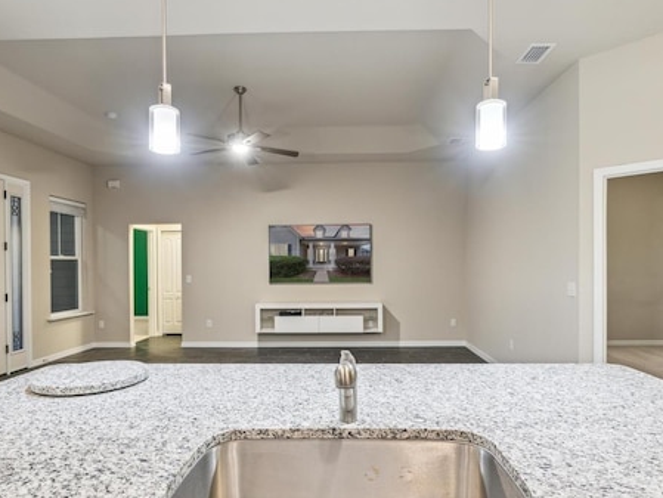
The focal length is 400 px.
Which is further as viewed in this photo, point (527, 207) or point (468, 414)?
point (527, 207)

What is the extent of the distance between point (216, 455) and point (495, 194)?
4.73 meters

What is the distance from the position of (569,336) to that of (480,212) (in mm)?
2564

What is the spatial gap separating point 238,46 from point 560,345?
12.2 feet

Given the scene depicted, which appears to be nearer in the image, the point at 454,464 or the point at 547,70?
the point at 454,464

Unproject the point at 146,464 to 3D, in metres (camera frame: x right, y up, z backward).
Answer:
(-0.39, -0.46, -0.84)

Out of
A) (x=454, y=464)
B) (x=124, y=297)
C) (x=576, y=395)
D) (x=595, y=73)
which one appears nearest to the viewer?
(x=454, y=464)

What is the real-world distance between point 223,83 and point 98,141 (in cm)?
231

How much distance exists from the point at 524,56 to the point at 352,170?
3.31 m

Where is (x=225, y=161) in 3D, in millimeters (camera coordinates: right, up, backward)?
(-1541, 1253, -5970)

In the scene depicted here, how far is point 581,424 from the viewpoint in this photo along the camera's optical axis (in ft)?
3.37

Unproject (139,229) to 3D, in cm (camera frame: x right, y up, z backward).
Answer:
(-353, 34, -752)

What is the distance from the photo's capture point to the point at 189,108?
4826 millimetres

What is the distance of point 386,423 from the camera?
41.8 inches

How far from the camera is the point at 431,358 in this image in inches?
211

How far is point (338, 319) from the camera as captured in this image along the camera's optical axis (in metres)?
5.86

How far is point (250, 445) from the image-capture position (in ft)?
3.42

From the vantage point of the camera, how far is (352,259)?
6136mm

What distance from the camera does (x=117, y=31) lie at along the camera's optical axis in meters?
2.73

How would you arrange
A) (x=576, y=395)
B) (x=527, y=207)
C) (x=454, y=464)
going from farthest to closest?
(x=527, y=207), (x=576, y=395), (x=454, y=464)

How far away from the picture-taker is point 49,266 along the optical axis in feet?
17.5

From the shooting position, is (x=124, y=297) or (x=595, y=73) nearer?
(x=595, y=73)

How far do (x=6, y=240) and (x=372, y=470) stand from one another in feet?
17.2
